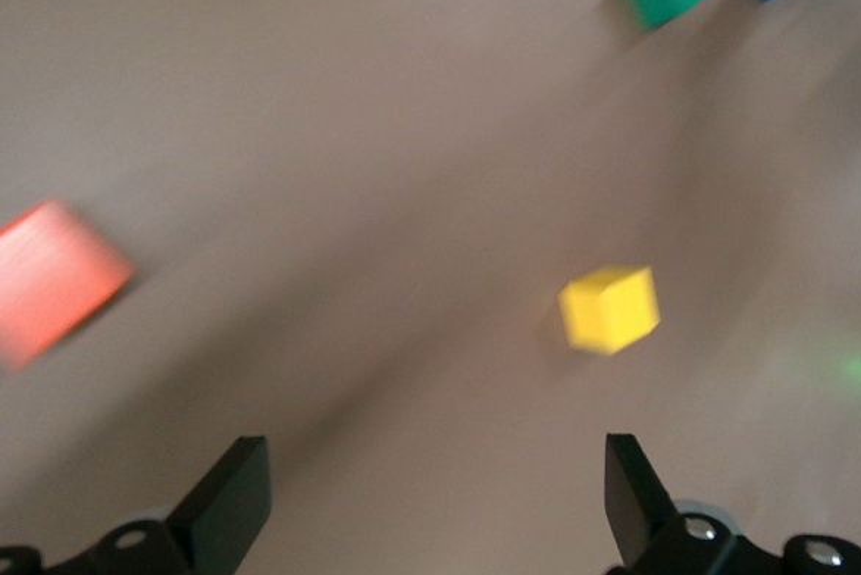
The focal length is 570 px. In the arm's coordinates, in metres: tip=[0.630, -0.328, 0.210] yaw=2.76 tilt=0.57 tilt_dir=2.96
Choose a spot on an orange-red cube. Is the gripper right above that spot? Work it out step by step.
Orange-red cube: at (52, 275)
Spot straight below the gripper: (272, 341)
Gap right in the picture: about -0.106 m
Gap up in the picture: about 0.047 m
Picture right, in the arm's axes = (cos(yaw), sin(yaw)) = (cos(2.76), sin(2.76)) = (-0.928, 0.372)
Picture up, in the arm's axes = (-sin(yaw), cos(yaw)) = (-0.372, -0.928)
Move = gap right * picture right + gap up * picture up = -0.106 * (-0.928, 0.372) + 0.047 * (-0.372, -0.928) = (0.081, -0.083) m
Goal = tip + move = (0.630, -0.328) + (0.081, -0.083) = (0.711, -0.411) m
Distance to move = sqrt(0.081^2 + (-0.083)^2) = 0.116 m
Lined up (within 0.02 m)? 0.116 >= 0.02, so no
